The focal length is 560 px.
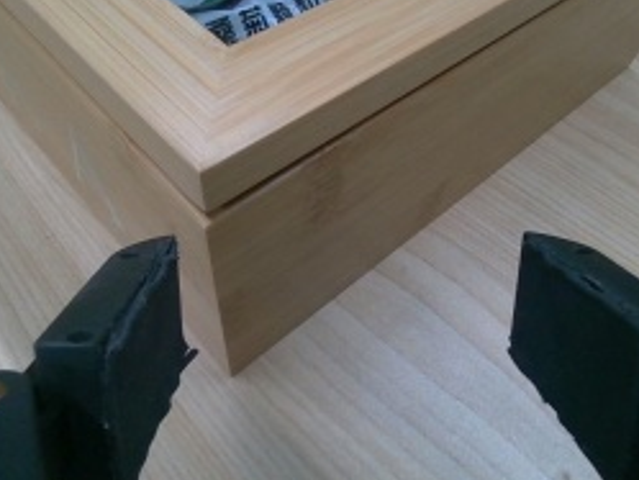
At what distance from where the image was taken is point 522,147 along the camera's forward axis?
0.723ft

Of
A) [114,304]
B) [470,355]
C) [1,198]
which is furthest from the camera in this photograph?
[1,198]

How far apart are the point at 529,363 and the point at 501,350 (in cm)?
8.7

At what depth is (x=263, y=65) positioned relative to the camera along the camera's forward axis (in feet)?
0.36

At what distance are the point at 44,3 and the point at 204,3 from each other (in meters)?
0.04

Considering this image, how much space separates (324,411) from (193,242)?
72 mm

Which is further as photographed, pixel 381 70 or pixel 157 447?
pixel 157 447

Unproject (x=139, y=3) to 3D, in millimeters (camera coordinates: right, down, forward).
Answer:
(-39, -51, 117)

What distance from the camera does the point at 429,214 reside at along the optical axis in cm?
19.2

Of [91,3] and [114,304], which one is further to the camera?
[91,3]

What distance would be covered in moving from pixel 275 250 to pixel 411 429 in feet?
0.23

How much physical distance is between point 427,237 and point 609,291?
4.81 inches

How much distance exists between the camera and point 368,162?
13.2 cm

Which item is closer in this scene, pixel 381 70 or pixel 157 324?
pixel 157 324

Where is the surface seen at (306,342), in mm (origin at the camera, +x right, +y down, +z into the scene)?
(-4, 31, 170)

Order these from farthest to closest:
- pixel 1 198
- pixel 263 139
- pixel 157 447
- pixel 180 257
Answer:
pixel 1 198, pixel 157 447, pixel 180 257, pixel 263 139

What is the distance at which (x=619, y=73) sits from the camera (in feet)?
0.83

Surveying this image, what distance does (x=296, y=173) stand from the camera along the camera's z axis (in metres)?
0.11

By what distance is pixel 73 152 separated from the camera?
16.2cm

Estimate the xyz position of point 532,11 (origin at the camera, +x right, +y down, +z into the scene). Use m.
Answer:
(0.054, -0.058, 0.141)

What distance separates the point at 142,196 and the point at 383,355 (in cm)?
8.6

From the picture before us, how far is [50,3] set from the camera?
11.7 cm

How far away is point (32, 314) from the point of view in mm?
168
